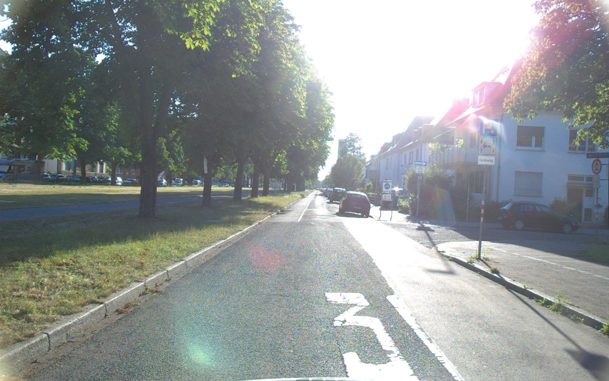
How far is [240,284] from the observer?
28.0ft

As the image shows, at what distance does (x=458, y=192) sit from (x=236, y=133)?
14.8 metres

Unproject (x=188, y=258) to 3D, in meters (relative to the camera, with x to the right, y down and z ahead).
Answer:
(-2.43, 1.36, 10.31)

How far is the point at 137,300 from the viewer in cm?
698

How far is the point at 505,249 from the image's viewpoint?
15411 mm

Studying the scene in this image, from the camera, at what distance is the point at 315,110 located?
1459 inches

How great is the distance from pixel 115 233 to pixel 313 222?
41.4 feet

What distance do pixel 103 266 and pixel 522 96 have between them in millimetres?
11787

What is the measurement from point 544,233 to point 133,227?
1847 centimetres

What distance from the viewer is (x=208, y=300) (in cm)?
721

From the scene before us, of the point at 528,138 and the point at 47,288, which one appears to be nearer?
the point at 47,288

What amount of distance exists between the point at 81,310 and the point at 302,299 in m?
3.00

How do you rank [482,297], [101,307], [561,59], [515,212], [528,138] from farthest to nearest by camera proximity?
[528,138] → [515,212] → [561,59] → [482,297] → [101,307]

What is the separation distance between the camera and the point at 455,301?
7.82 meters

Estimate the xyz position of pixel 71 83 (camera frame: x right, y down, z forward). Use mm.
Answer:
(-6646, -2754, 14300)

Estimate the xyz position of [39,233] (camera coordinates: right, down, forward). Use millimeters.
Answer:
(-6455, 1041, 12228)

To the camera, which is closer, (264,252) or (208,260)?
(208,260)

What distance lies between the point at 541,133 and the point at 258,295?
2973 cm

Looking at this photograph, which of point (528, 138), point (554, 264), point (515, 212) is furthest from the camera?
point (528, 138)

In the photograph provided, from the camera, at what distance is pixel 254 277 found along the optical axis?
9077 millimetres

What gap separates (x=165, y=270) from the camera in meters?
8.76

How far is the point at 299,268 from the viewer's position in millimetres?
10078

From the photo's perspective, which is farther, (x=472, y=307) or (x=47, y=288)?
(x=472, y=307)
